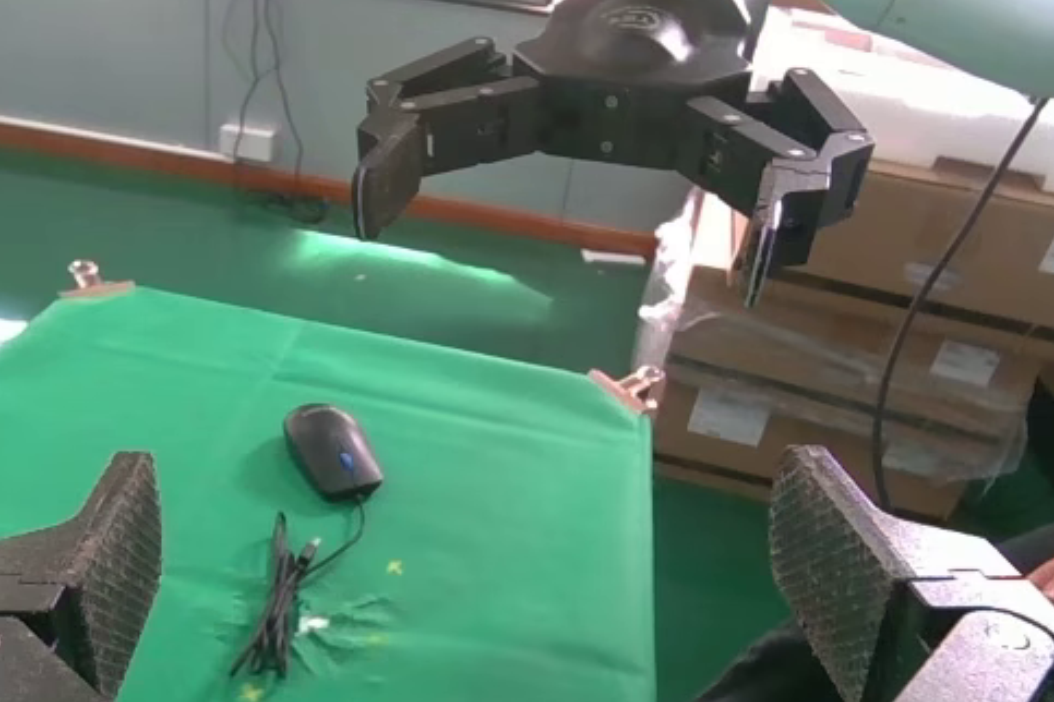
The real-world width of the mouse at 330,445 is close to 5.8 centimeters.
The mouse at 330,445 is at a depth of 74.4 centimeters.
